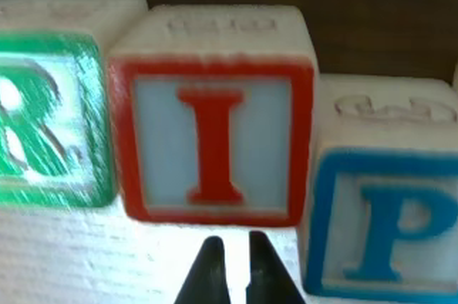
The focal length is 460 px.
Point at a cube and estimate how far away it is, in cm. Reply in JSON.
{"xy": [211, 64], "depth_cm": 6.3}
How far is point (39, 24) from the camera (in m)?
0.07
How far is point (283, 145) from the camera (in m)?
0.07
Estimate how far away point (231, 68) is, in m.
0.06
